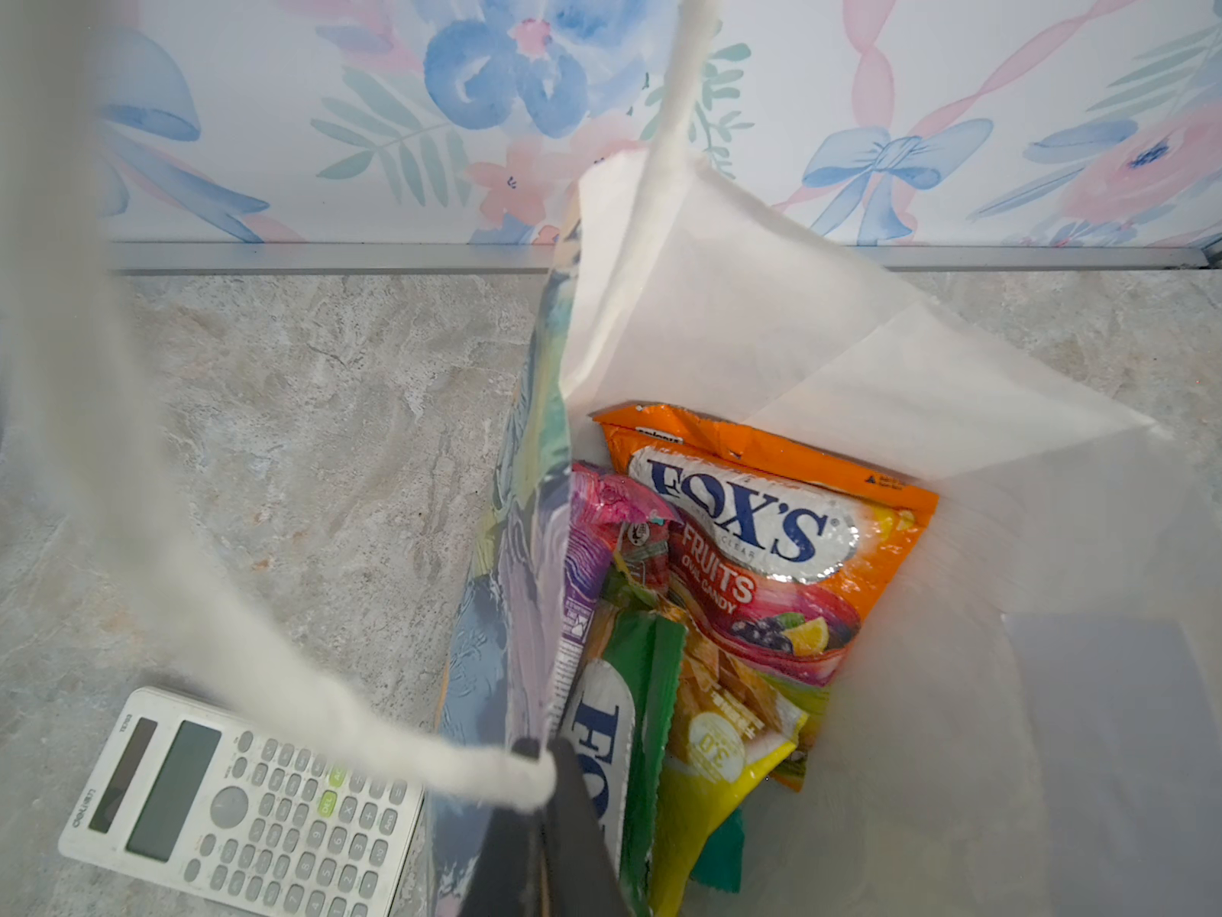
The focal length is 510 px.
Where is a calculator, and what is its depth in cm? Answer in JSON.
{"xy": [211, 810], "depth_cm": 26.9}
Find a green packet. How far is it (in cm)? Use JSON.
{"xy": [619, 711], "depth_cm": 16.6}
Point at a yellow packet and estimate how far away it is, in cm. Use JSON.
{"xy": [736, 724], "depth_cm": 17.5}
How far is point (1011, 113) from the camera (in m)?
0.387
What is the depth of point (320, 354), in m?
0.363
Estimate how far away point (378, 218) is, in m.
0.393
